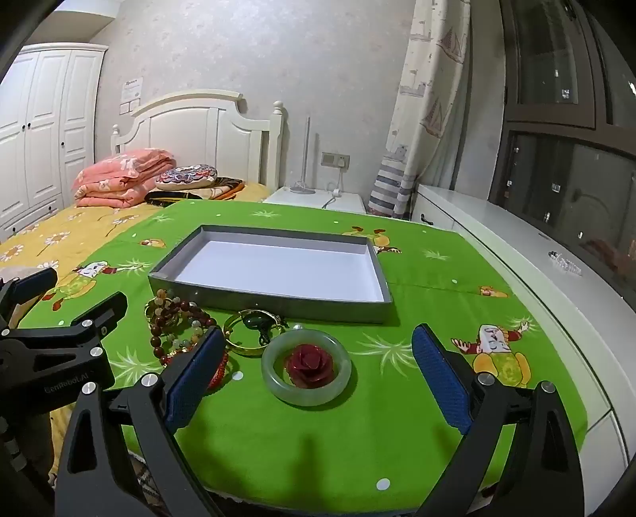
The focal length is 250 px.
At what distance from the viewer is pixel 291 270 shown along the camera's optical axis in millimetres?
343

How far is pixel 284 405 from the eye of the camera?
172mm

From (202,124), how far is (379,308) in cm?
165.9

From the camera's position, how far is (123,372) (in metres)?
0.159

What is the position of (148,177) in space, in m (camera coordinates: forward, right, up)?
(1.169, -1.047, 0.524)

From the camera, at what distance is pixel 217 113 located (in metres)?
1.270

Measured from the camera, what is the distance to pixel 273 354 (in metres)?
0.199

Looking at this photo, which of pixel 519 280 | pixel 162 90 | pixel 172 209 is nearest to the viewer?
pixel 519 280

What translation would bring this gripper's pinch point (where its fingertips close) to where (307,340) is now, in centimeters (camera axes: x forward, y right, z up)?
(8.7, -1.2, -3.4)

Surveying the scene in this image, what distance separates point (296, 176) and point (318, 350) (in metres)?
1.432

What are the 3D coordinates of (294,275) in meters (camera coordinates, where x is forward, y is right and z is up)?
(0.332, -0.034, -0.018)

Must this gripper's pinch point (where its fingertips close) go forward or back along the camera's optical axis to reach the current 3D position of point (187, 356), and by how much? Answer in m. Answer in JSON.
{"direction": "back", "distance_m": 0.051}

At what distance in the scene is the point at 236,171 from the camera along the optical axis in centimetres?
145.7

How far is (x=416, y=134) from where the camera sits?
0.828 metres

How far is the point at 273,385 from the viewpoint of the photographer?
0.173m

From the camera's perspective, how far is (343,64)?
1112mm

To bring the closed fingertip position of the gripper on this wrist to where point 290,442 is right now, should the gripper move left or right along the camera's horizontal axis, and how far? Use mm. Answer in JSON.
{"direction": "left", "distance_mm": 22}

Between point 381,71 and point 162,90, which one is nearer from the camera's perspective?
point 381,71

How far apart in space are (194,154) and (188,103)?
38.1 centimetres

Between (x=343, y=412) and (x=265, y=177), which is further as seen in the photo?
(x=265, y=177)

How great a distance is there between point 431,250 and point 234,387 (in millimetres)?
431

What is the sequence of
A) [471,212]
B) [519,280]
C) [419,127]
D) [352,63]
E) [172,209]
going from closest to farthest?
[519,280], [172,209], [471,212], [419,127], [352,63]

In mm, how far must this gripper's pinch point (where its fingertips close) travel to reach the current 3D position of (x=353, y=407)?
97

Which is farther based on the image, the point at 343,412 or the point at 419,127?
the point at 419,127

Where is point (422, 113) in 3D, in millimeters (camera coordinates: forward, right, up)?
(773, 402, 583)

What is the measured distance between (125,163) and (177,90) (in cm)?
68.8

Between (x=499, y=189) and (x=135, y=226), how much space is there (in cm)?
134.7
